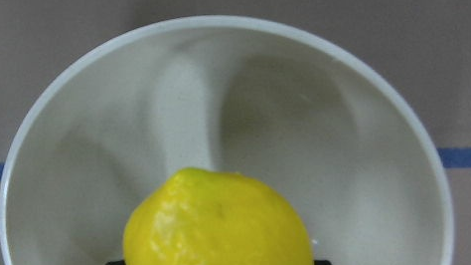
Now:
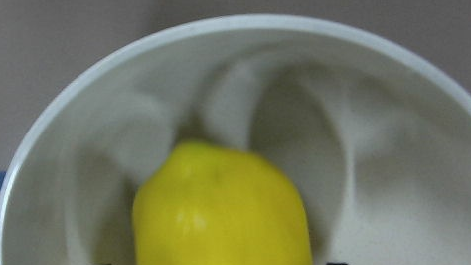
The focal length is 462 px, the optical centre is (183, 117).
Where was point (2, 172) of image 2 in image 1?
[4, 164]
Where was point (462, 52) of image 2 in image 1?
[400, 47]
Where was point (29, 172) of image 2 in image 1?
[27, 154]
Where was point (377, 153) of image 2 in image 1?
[330, 137]
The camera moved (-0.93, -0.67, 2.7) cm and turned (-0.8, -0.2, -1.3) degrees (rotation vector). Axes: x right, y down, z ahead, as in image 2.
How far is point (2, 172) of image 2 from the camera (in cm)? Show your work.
Match in image 1: (4, 164)
Lens distortion: small
With the camera's turn undone = (4, 164) rotated by (0.8, 0.2, 1.3) degrees = (5, 153)
Disparity in y = 153 − 172 = -19 px
Pixels from centre = 153 − 117 = 36 px
Depth = (focal length × move down − pixels from centre × move ahead) ÷ disparity = (462 × (-0.67) − 36 × 2.7) ÷ (-19) = (-309.54 − 97.2) ÷ (-19) = -406.74 ÷ (-19) = 21.4 cm
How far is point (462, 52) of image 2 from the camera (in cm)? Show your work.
Match in image 1: (400, 47)
Lens distortion: small
With the camera's turn undone = (400, 47) rotated by (0.8, 0.2, 1.3) degrees = (404, 45)
Disparity in x = 404 − 462 = -58 px
Pixels from centre = 404 − 183 = 221 px
Depth = (focal length × move right − pixels from centre × move ahead) ÷ disparity = (462 × (-0.93) − 221 × 2.7) ÷ (-58) = (-429.66 − 596.7) ÷ (-58) = -1026.36 ÷ (-58) = 17.7 cm
